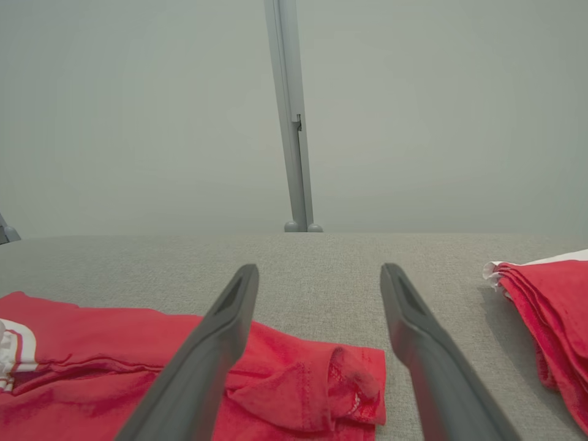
Is it the point at [267, 372] or the point at [394, 33] that's closer to the camera?
point at [267, 372]

From where this photo was taken, how far away is the point at [165, 229] (inches)?
36.1

How far into the scene is the point at [132, 190], counting from the camera (inches)?
34.6

What's the additional depth of the point at [492, 59] compared with the point at [488, 332] (inches)?
12.6

Distance of the point at [285, 84] from the lens (inches)?
26.9

